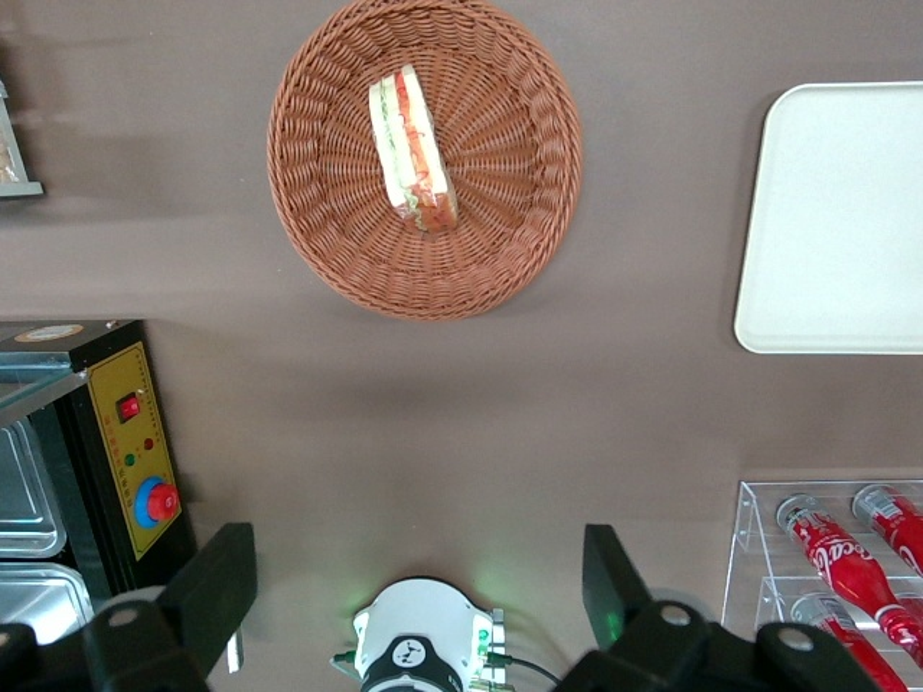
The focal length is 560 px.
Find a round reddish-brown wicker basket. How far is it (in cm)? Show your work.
Position in the image: (505, 218)
Opposite edges: (267, 160), (581, 160)
Span in the image = 581 - 267 = 314 px
True span ≈ 29.2 cm
Distance = focal length · true span / span in the image = 560 · 29.2 / 314 = 52.1 cm
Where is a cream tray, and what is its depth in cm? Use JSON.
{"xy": [844, 218], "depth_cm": 55.9}
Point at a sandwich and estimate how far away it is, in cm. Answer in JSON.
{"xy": [411, 153], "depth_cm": 46.7}
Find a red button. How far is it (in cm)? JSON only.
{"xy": [163, 502], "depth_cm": 65.5}
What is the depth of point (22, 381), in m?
0.52
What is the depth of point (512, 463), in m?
0.68
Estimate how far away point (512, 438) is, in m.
0.67
